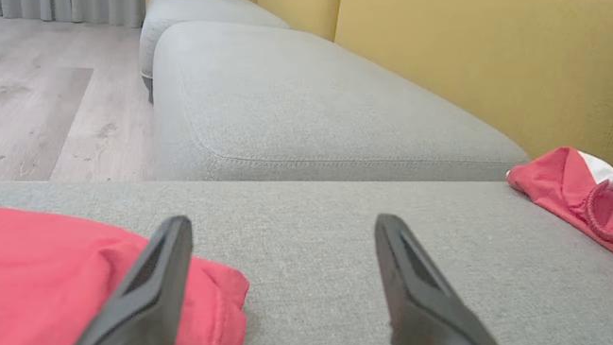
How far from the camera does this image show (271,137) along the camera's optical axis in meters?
0.61

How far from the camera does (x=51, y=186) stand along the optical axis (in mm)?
375

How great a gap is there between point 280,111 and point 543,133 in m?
0.44

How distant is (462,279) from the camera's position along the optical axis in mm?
299

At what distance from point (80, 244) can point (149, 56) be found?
162.7 cm

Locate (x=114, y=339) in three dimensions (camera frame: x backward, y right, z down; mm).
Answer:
(-67, -29, 25)

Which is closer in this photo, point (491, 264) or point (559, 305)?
point (559, 305)

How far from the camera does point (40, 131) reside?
137.6cm

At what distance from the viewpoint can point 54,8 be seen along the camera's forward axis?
124.91 inches

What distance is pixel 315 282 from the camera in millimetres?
276

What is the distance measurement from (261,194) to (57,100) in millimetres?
1560

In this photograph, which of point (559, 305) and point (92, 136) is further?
point (92, 136)

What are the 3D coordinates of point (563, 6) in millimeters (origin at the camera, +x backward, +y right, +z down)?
(-768, 413, -267)

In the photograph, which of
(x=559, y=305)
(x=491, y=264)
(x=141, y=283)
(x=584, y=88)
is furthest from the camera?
(x=584, y=88)

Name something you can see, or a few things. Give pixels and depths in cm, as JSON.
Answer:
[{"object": "yellow backrest", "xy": [556, 44], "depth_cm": 77.3}]

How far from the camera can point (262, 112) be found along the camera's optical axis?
668mm

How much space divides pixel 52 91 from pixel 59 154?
0.64 m

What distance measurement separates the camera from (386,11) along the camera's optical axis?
130.9 cm
